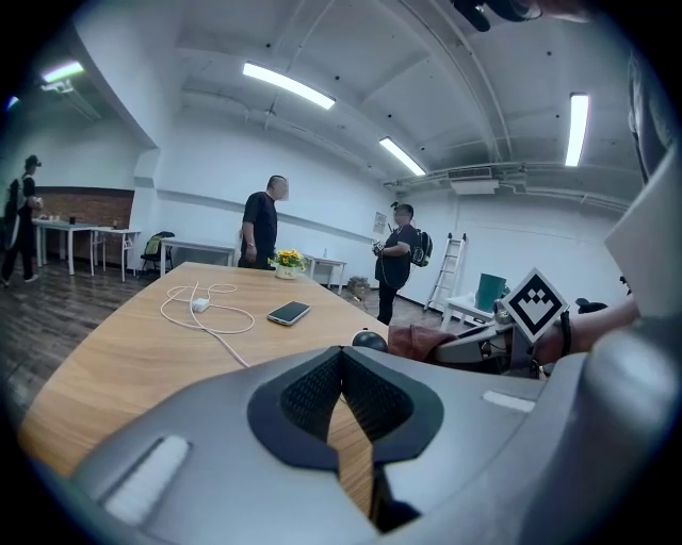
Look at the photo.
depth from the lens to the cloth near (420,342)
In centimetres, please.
22.1 cm

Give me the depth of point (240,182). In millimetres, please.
2378 mm

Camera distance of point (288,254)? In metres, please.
0.911 m

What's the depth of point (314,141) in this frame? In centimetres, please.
276.9 cm

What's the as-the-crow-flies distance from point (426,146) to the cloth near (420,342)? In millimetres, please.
3861 mm

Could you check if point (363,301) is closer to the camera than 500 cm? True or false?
true

